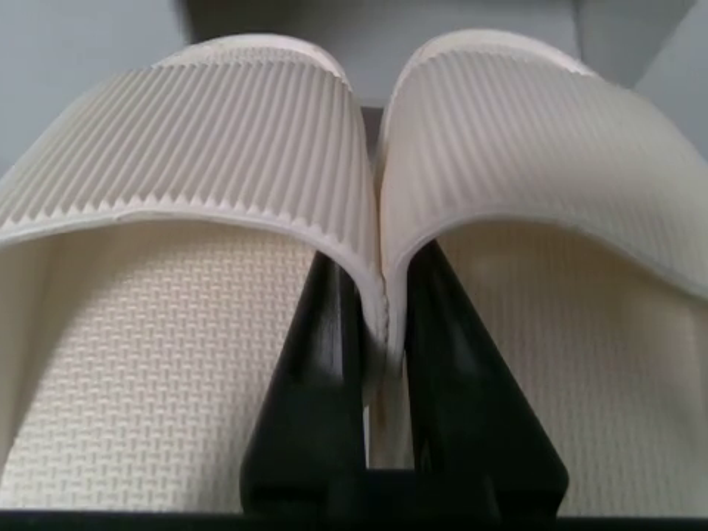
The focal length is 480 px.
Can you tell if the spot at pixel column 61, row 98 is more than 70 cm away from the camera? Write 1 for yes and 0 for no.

0

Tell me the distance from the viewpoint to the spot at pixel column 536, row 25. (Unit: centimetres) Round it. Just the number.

39

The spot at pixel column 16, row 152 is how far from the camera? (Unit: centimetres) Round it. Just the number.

36

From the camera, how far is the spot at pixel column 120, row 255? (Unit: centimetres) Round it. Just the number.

12

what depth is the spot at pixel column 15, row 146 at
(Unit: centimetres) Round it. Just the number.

36

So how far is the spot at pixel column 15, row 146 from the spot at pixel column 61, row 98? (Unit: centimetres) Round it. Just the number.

9

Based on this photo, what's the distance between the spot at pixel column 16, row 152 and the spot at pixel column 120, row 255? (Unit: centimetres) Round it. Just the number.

32

